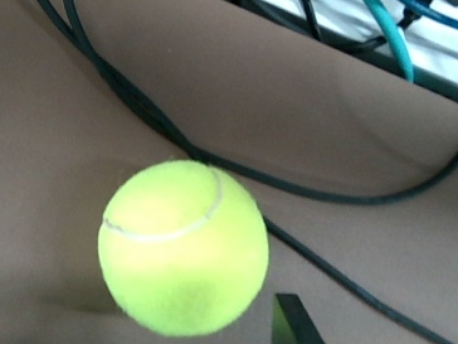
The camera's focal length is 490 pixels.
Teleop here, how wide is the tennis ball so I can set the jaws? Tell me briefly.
The real width of the tennis ball is roughly 2.4 in.

